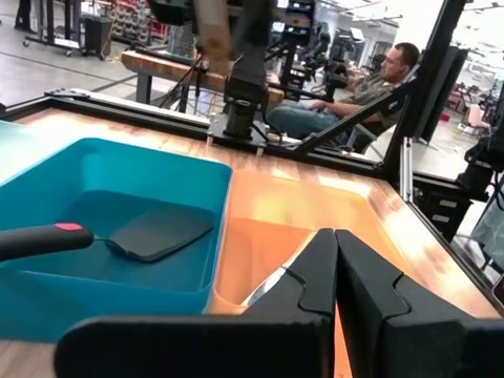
1. To spot the handle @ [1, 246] near the beginning of an edge-to-edge sweep of the photo, should the sweep begin at the right or left edge?
A. left B. right
A
2. Turn this picture through a full turn: is the handle then on the left or right of it?
A. right B. left
B
